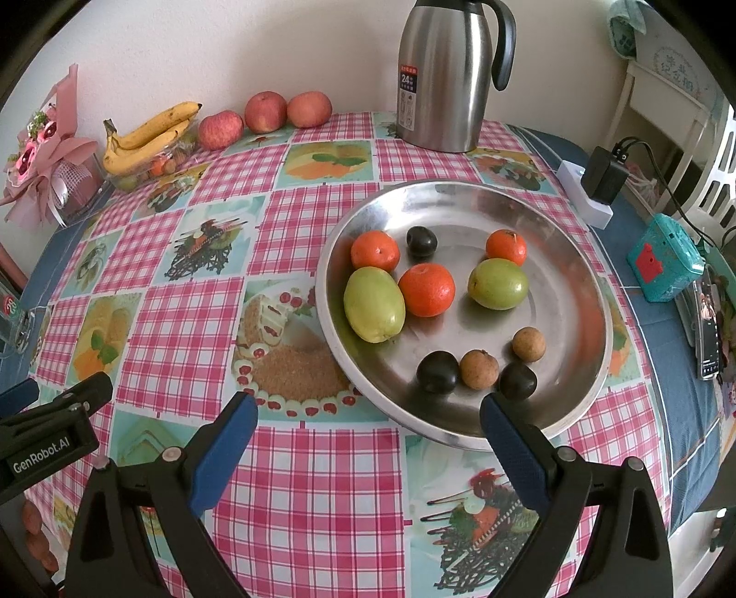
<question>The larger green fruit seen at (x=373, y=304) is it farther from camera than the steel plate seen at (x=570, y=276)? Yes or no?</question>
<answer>no</answer>
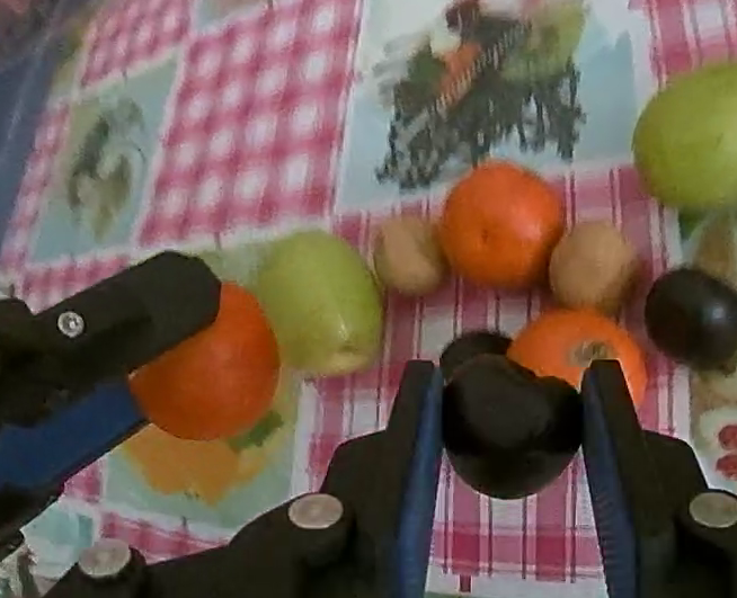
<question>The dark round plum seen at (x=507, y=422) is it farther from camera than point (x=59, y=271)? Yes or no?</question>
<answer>no</answer>
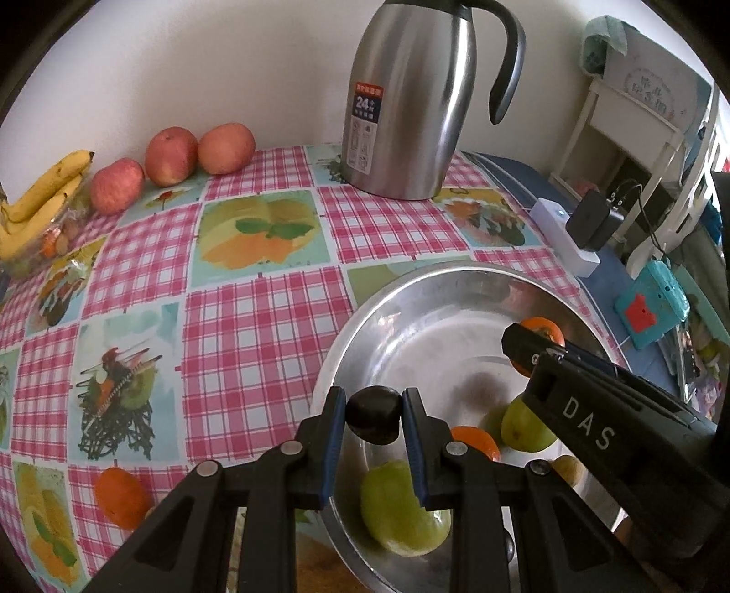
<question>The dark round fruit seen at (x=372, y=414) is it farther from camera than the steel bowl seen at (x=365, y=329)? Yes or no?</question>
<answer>no</answer>
